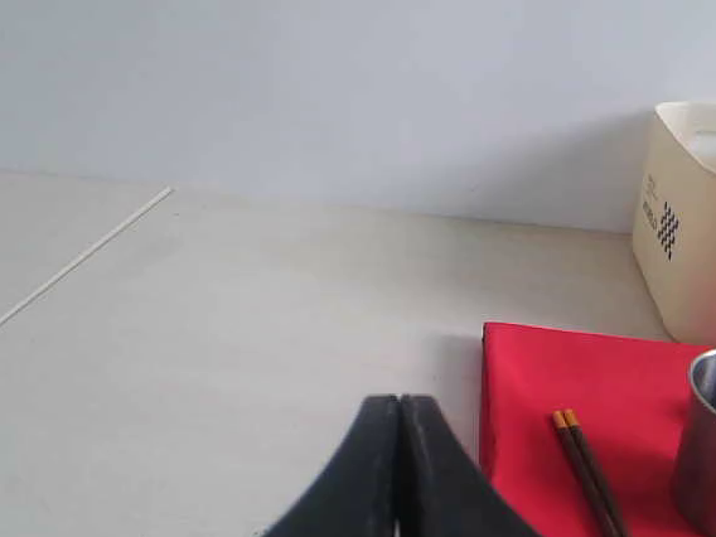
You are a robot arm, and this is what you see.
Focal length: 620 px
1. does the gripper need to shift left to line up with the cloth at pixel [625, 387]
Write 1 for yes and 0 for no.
0
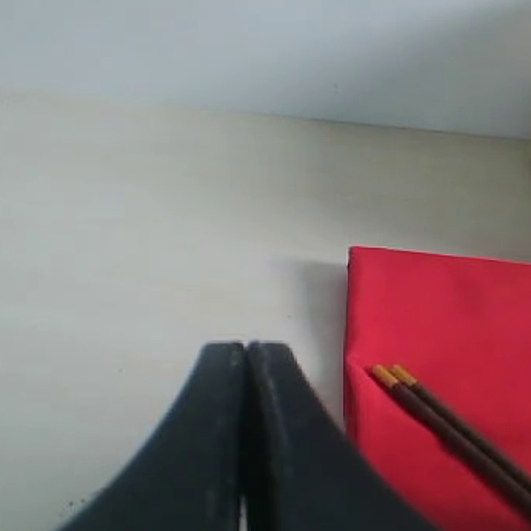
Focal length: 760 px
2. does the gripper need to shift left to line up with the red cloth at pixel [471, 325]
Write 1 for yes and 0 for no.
0
